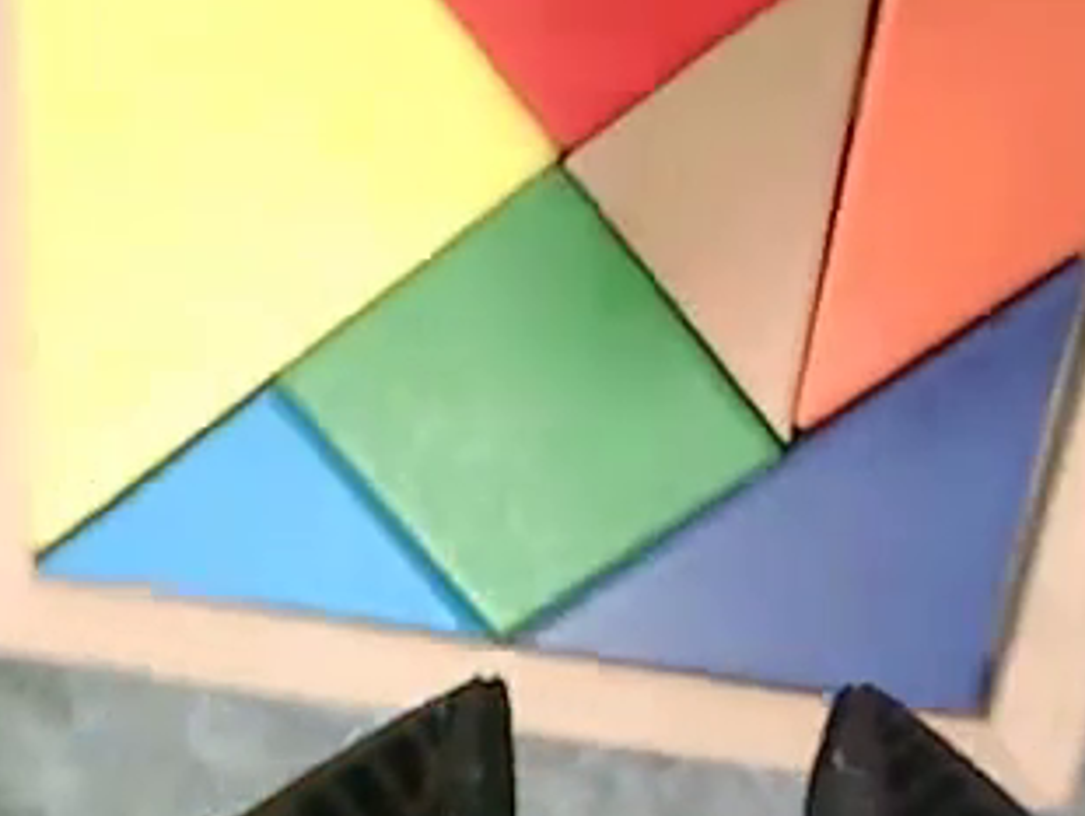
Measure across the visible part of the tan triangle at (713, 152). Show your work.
Real size ≈ 2.3 cm
Edges: (602, 131), (836, 177)
Size in the image = √((836 - 602)² + (177 - 131)²) = 238 px
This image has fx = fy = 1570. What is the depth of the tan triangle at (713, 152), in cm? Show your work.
Distance = focal length × real size / size in the image = 1570 × 2.3 / 238 = 15.2 cm
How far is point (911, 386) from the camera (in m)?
0.158
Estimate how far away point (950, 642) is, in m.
0.170
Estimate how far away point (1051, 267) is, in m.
0.152
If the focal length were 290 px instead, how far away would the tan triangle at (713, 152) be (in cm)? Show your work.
Distance = focal length × real size / size in the image = 290 × 2.3 / 238 = 2.8 cm
